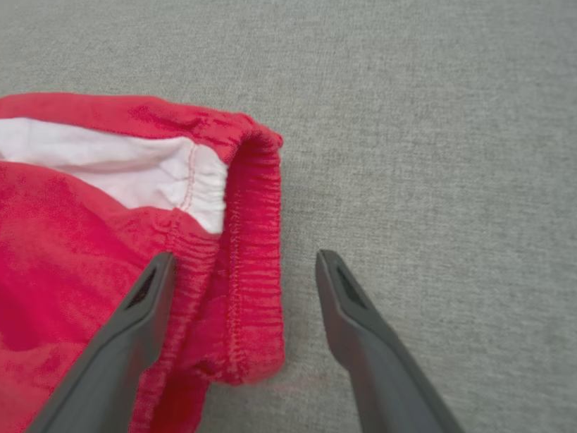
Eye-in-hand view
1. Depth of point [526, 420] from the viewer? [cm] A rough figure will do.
Estimated at 10 centimeters.
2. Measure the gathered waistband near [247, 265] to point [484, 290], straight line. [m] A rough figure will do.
Estimated: 0.08 meters.
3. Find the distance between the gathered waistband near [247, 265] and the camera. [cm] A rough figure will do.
Approximately 12 centimeters.
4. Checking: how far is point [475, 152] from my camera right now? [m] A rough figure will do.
The depth is 0.14 meters.
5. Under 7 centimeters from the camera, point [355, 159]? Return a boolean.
false
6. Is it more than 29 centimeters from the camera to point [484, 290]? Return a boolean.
false
